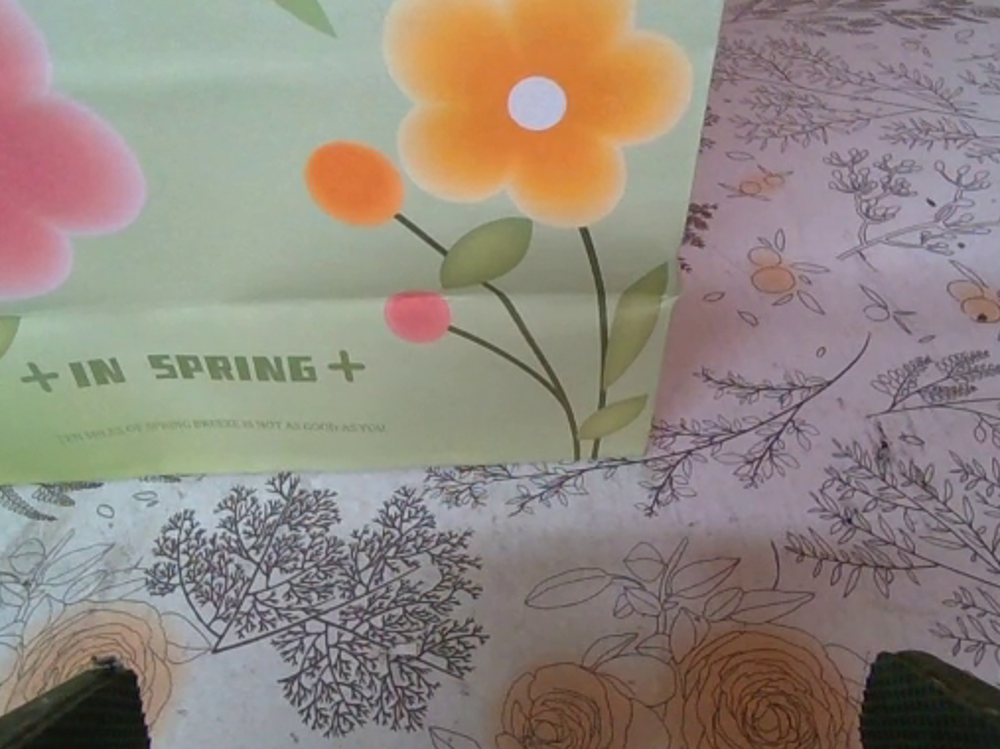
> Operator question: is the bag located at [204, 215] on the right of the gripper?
No
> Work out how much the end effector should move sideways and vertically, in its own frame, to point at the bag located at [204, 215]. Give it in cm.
Move the gripper 5.3 centimetres to the left and 4.6 centimetres up.
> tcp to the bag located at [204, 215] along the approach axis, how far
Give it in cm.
About 6.8 centimetres along the axis.
